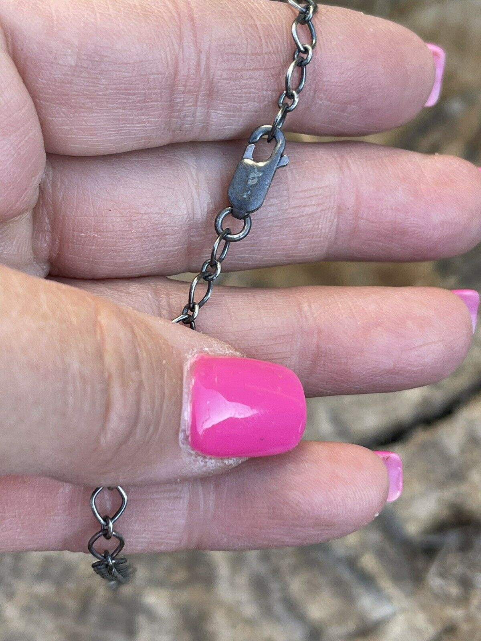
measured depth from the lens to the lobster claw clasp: 118 millimetres
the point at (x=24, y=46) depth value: 112 millimetres
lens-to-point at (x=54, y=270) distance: 125 millimetres
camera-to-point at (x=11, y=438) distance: 93 millimetres
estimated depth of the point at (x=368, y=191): 127 millimetres
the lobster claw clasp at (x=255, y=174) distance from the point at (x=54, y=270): 29 millimetres
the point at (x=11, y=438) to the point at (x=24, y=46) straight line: 48 millimetres
